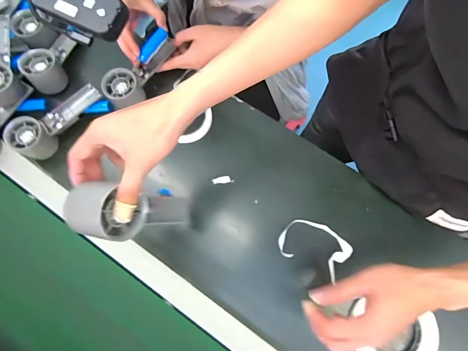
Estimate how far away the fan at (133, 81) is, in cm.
57.3
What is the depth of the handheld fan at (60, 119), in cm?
55.6
